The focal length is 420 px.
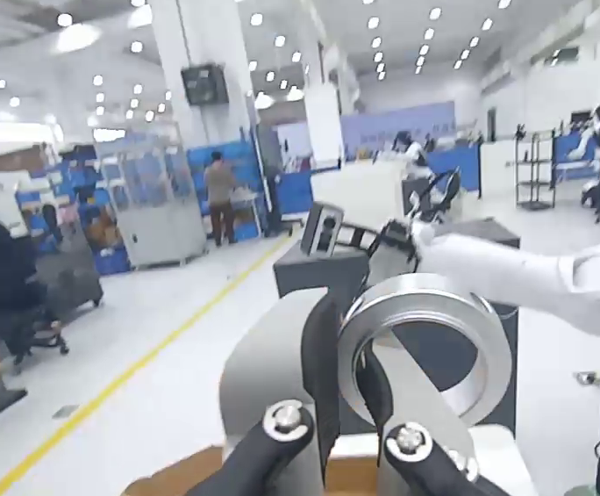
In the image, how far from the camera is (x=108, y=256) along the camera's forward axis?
6.385 meters

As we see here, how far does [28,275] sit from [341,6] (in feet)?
21.564

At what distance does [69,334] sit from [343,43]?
647.7 cm

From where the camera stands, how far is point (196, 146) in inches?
267.59

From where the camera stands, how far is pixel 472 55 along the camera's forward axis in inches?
298.70

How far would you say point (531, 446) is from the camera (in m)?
1.494

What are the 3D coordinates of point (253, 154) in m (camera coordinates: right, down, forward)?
(-0.683, -1.386, 6.892)

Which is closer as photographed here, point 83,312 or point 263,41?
point 83,312

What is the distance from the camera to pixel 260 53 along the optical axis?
784.9 centimetres

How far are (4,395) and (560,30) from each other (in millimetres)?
8767

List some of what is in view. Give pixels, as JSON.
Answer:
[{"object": "big shiny silver metal ring", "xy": [495, 355]}]

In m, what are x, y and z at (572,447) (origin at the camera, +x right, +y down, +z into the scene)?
(1.084, 0.774, 1.438)

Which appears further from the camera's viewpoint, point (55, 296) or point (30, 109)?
point (30, 109)

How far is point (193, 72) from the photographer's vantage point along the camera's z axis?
21.461 ft

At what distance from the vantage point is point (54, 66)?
7.186 meters

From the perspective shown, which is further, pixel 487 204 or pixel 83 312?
pixel 487 204

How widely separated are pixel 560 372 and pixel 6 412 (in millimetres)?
3321

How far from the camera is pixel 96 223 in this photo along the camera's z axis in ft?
20.916
